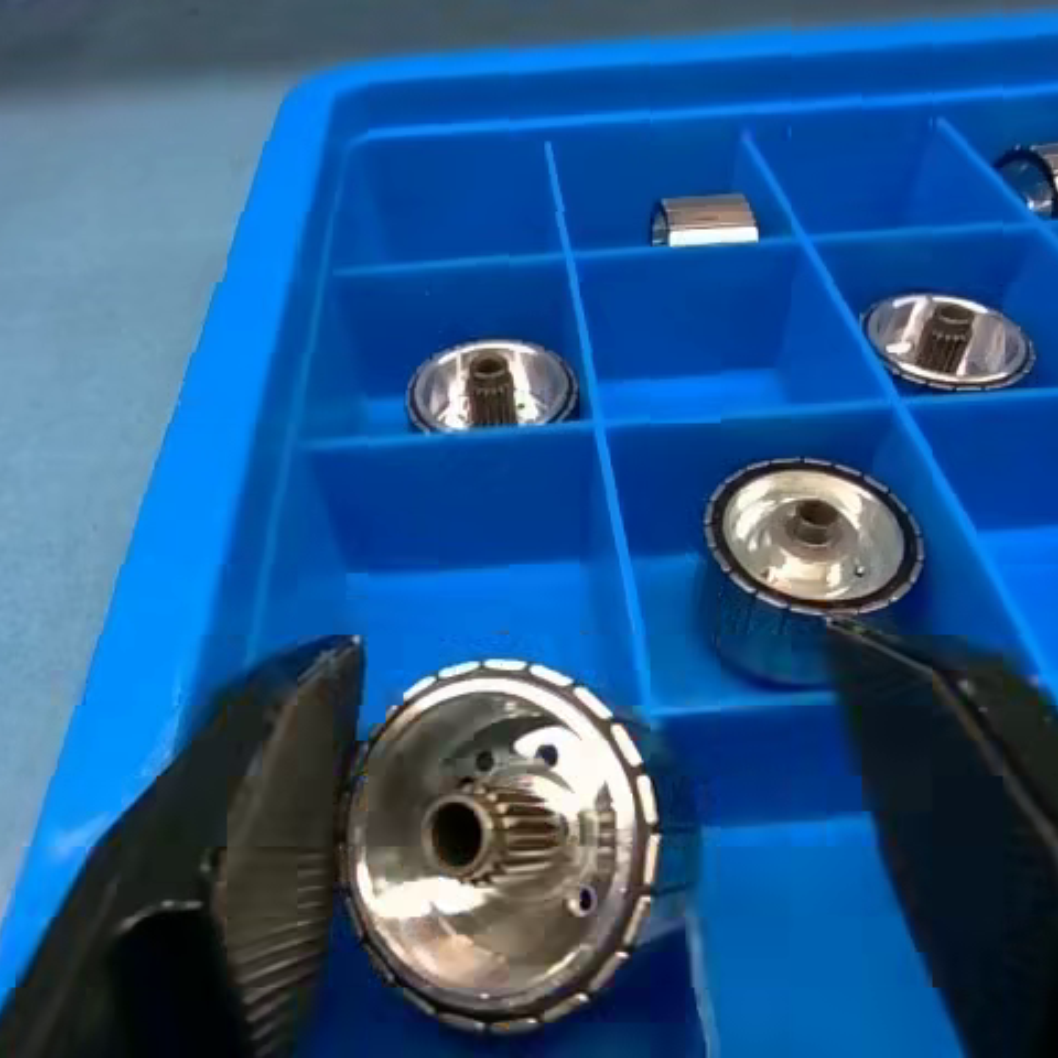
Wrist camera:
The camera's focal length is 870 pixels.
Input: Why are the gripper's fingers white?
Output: They aren't white; they're black.
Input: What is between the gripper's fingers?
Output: A round metal part with a toothed shaft
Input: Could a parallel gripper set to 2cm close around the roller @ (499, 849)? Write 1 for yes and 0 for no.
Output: 0
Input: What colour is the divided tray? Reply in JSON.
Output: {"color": "blue"}
